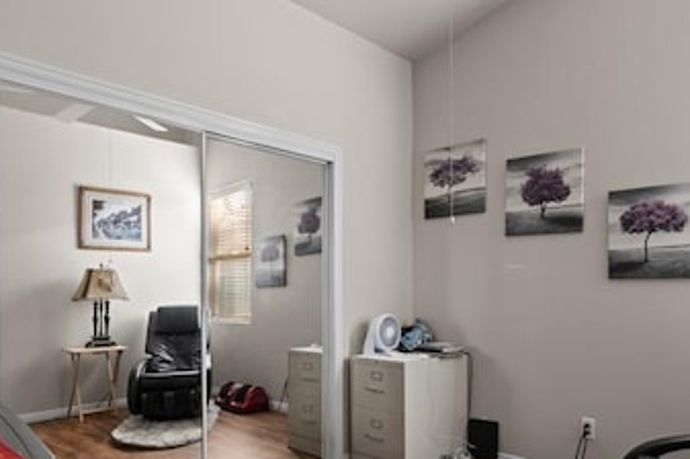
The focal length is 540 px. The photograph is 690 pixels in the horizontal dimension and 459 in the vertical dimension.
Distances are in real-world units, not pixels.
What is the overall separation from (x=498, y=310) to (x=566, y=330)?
1.51 ft

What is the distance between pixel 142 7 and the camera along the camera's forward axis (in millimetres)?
2726

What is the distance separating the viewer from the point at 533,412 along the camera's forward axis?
3.18 metres

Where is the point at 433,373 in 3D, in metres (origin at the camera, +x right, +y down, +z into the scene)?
(0.56, 0.91, 3.27)

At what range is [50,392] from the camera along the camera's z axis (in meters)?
2.45

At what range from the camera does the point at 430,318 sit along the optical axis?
378 centimetres

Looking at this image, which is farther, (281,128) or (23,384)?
(281,128)

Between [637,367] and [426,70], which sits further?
[426,70]

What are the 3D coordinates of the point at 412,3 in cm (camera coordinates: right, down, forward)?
(43, -135, 347)

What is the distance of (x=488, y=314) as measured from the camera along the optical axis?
3462mm

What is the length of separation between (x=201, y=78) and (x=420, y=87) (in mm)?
1723

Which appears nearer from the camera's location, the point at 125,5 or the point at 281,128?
the point at 125,5

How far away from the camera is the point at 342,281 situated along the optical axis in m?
3.46

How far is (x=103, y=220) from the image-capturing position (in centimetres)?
266

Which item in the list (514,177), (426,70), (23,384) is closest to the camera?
(23,384)

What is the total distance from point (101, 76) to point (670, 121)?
2777mm

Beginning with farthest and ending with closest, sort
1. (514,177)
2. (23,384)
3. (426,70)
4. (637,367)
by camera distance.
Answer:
(426,70) → (514,177) → (637,367) → (23,384)

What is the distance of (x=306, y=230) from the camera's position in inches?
136

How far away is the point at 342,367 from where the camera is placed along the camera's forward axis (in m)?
3.45

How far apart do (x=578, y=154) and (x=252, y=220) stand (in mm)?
1926

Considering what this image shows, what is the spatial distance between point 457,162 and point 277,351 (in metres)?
1.73

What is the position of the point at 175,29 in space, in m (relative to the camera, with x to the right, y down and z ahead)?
(-0.80, -0.94, 2.84)

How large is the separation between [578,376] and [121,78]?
2.83 m
